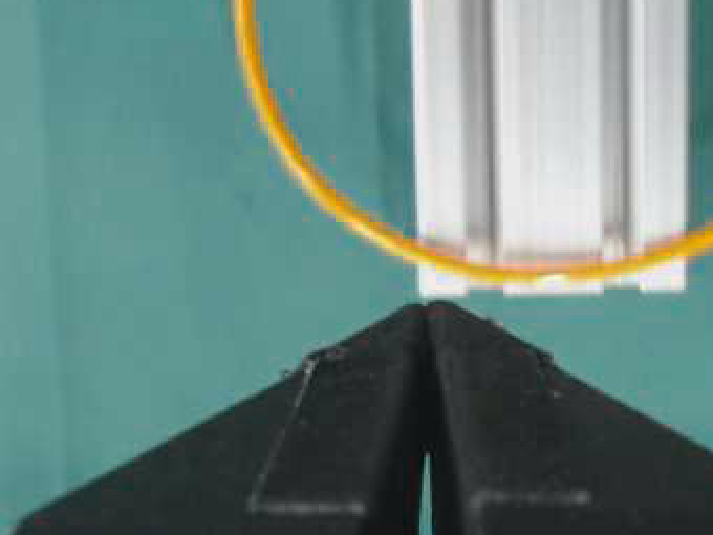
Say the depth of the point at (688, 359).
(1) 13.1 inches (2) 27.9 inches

1

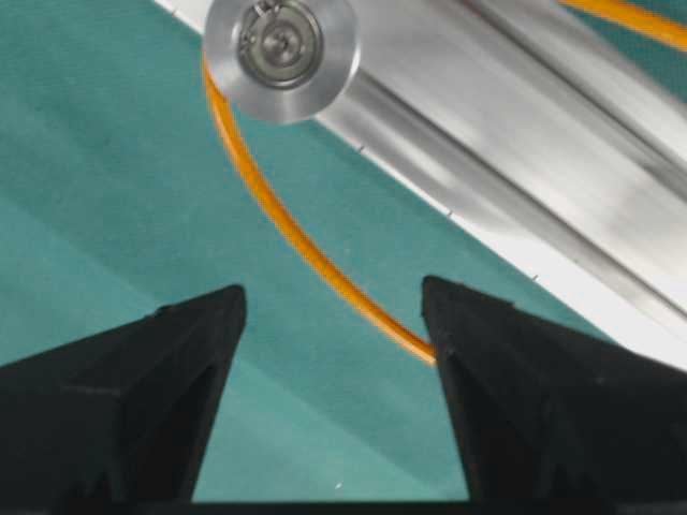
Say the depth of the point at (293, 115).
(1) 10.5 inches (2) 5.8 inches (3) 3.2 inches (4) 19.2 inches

2

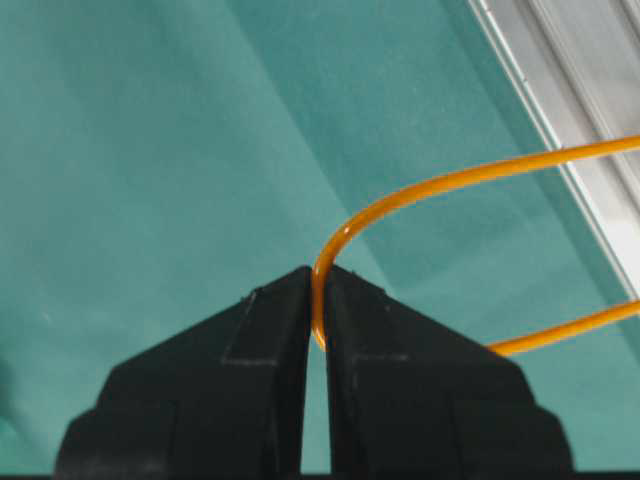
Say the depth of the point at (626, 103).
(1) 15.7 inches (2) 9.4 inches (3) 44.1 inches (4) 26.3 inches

2

